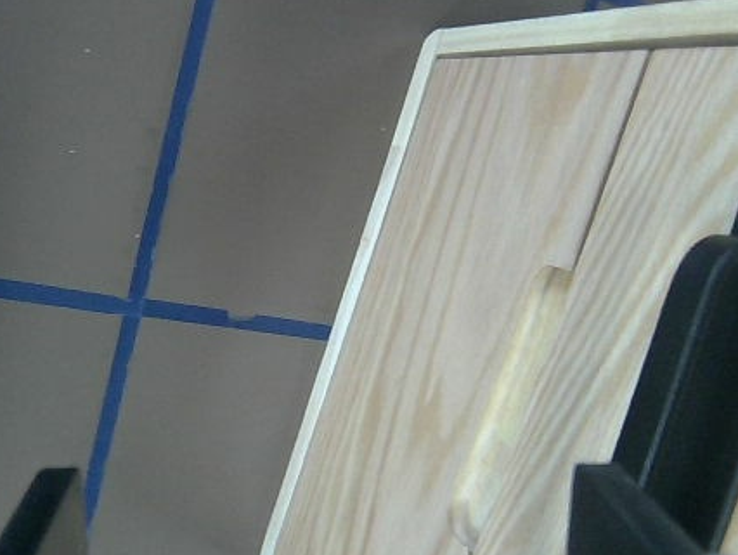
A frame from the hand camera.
Input: In the direction the gripper is pointing, how far off is the elongated notch at x=536, y=325?
[A] 0.10 m
[B] 0.32 m
[C] 0.57 m
[D] 0.18 m
Output: [D]
Input: How far across, left or right, is the elongated notch at x=536, y=325 from the jaws?
[A] left by 0.10 m
[B] right by 0.10 m
Output: [B]
